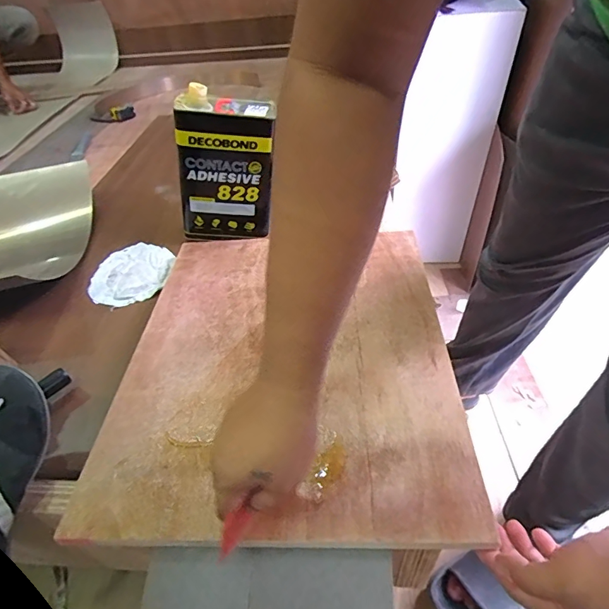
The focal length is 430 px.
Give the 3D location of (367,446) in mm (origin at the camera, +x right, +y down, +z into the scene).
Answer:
(68, 153, 456)

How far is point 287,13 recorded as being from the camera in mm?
1747

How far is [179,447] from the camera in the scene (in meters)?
0.478

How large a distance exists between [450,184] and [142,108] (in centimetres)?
105.2

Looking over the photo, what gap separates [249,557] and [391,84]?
16.62 inches

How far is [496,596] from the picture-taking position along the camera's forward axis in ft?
2.096

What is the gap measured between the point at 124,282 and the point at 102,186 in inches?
17.02

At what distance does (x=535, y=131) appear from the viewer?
51.4cm

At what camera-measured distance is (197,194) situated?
30.20 inches

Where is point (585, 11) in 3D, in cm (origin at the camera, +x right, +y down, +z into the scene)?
(28.8, -29.9, 43.5)

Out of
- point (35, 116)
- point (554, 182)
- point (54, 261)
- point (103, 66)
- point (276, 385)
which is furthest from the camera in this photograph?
point (103, 66)

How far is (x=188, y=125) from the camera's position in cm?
67.7

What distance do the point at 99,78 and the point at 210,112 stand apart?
137.9 centimetres

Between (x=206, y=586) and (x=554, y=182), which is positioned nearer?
(x=206, y=586)

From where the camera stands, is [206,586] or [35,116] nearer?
[206,586]

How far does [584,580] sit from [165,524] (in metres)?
0.353

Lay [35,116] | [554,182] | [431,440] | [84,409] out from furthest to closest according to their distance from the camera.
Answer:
[35,116], [84,409], [554,182], [431,440]

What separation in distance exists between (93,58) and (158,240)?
1377mm

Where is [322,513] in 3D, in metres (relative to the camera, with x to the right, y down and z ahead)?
(0.017, 0.201, 0.409)

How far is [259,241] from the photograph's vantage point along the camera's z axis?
76.6 cm

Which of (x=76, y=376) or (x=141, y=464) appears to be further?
(x=76, y=376)

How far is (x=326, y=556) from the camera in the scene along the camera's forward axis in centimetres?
40.4

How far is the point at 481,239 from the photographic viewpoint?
3.544 ft
